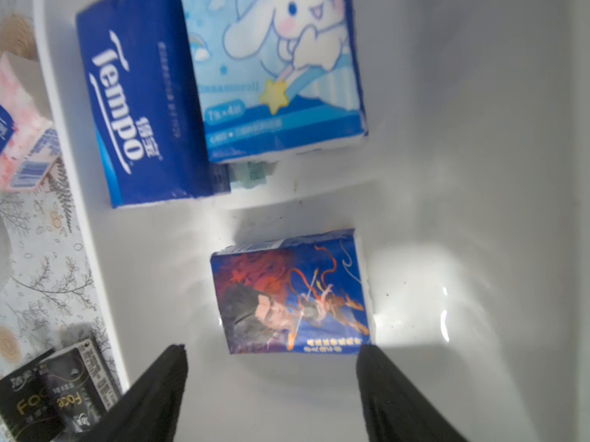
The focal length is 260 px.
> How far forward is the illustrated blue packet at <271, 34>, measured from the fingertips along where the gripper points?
1.0 in
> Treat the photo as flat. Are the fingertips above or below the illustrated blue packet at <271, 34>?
below
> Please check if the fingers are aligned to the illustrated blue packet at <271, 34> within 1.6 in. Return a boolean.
false
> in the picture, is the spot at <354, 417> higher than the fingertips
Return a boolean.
false
